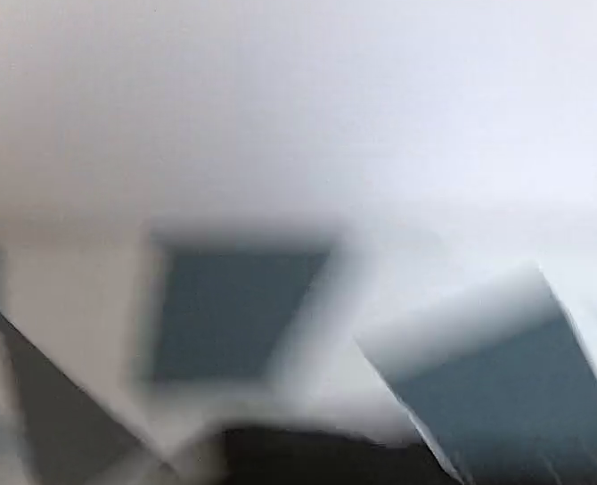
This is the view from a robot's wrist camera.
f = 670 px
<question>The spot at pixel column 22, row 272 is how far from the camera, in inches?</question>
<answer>12.6</answer>
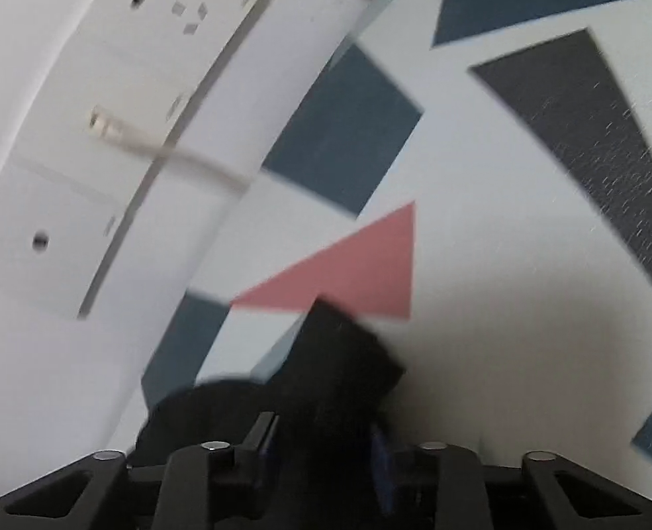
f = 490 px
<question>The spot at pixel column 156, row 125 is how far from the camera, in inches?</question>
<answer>11.6</answer>
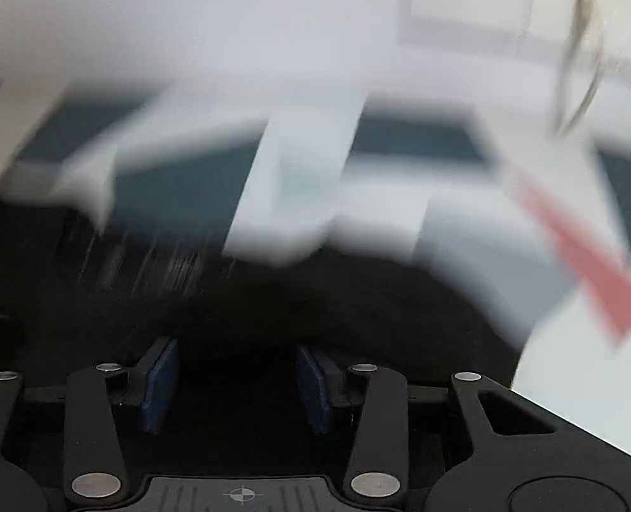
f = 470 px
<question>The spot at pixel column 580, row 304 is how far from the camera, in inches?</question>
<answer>9.1</answer>
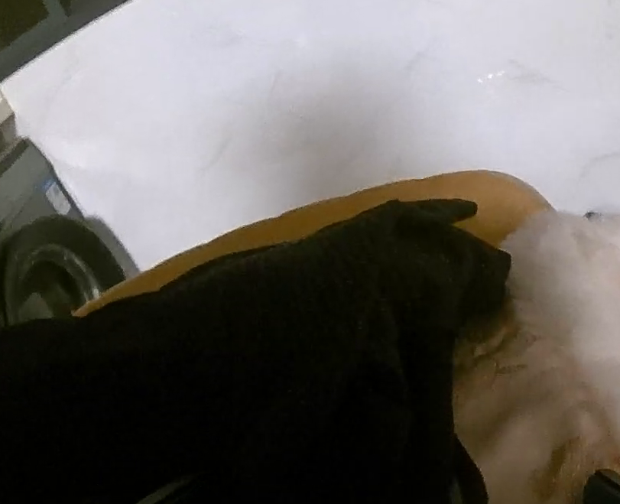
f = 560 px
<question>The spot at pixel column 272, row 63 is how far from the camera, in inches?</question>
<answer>48.9</answer>
